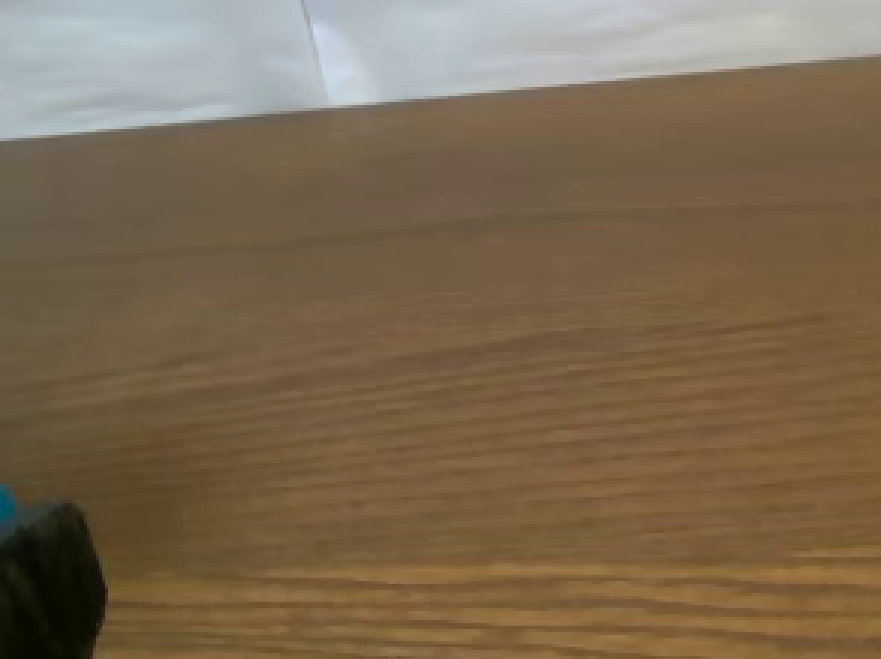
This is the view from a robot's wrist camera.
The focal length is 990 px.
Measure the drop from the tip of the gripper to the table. roughly 0.174 m
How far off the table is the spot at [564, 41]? roughly 0.029 m
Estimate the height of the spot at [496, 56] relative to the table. roughly 0.024 m
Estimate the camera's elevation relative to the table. roughly 0.254 m
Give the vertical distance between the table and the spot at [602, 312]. roughly 0.000 m
